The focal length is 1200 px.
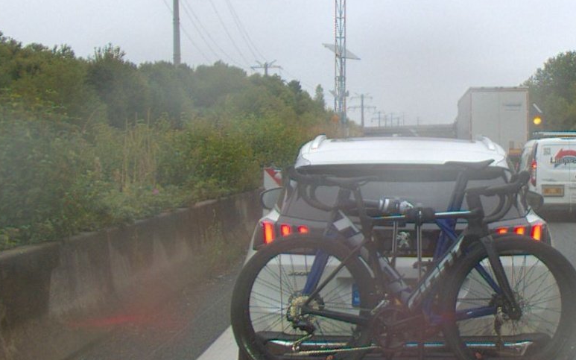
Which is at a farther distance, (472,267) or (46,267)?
(46,267)

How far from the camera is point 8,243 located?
27.6ft

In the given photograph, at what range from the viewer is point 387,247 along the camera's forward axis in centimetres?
609

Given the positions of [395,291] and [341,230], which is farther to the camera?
[395,291]

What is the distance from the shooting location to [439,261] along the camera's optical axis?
6095mm

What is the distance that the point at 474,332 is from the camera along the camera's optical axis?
6.13m

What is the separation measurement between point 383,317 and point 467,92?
4662cm

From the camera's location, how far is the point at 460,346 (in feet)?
18.0

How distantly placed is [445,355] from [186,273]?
798 cm

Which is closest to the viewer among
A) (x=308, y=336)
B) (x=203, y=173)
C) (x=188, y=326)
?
(x=308, y=336)

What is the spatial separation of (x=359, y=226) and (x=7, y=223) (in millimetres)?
4107

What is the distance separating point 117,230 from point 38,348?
2.68m

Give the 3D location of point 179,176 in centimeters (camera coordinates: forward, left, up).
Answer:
(1735, 151, 5)

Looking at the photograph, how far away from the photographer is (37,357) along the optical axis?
317 inches

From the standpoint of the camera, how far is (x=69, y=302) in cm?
913

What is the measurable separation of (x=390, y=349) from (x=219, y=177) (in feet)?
40.6

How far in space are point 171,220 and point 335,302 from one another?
7.03 meters

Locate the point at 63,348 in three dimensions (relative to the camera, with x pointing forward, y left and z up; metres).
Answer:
(8.50, 1.52, -1.09)

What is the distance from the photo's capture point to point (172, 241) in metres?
12.9

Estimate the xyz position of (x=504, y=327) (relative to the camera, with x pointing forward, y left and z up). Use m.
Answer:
(5.92, -1.07, -0.70)

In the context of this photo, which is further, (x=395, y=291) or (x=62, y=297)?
(x=62, y=297)

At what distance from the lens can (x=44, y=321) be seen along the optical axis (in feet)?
27.9

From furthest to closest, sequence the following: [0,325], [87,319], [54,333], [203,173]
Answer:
[203,173], [87,319], [54,333], [0,325]
